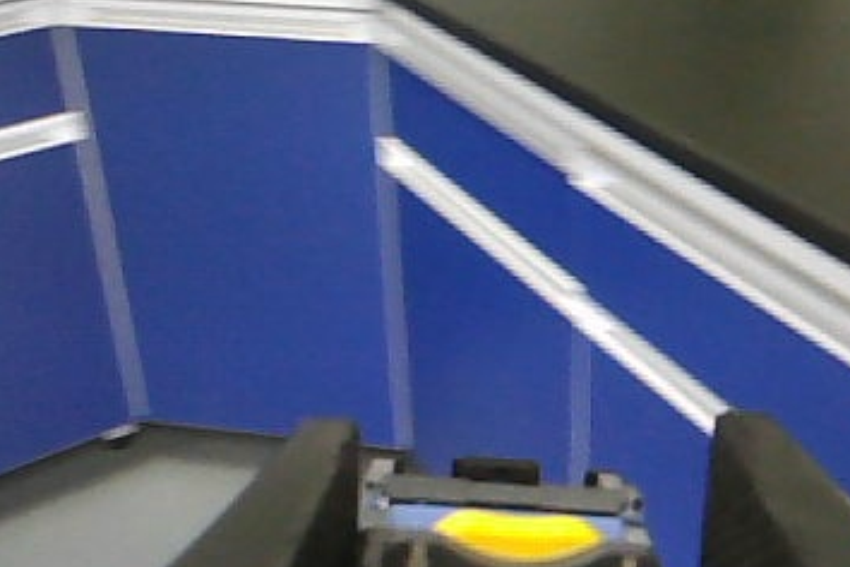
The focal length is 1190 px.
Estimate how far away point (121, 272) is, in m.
1.532
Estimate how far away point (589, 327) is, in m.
1.065
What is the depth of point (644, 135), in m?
0.857
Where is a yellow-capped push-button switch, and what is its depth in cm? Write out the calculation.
Pixel: (524, 536)
Edges: (437, 531), (600, 541)
Apparent size = sqrt((600 - 437)^2 + (541 - 531)^2) = 163 px
Physical size ≈ 1.3 cm
Depth = focal length * physical size / apparent size = 1190 * 1.3 / 163 = 9.5 cm
